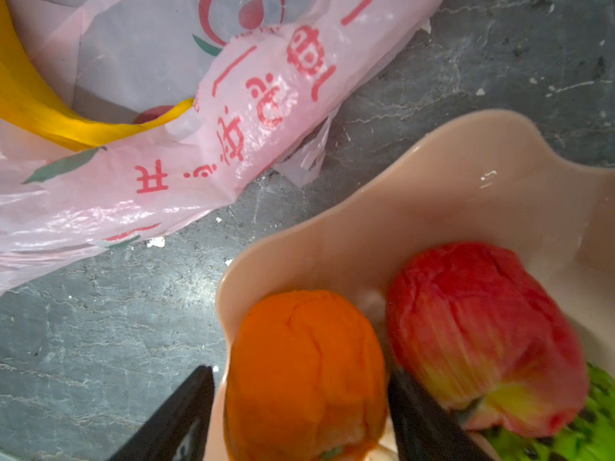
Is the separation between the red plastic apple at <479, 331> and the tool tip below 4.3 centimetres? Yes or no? no
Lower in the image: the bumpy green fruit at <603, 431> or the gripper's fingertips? The bumpy green fruit at <603, 431> is lower in the image.
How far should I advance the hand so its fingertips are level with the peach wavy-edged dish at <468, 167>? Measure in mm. The peach wavy-edged dish at <468, 167> is 32 millimetres ahead.
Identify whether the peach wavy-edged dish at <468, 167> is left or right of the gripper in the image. Right.
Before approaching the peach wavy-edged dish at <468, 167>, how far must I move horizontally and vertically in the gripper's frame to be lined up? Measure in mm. The sideways and vertical offset from the gripper's axis to the peach wavy-edged dish at <468, 167> is 63 millimetres right and 64 millimetres up.
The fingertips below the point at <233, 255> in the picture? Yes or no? Yes.
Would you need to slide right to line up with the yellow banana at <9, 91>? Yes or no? no
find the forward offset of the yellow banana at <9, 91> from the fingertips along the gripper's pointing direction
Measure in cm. Approximately 9.3 centimetres.
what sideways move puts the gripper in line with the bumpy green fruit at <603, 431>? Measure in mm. That's 113 millimetres right.
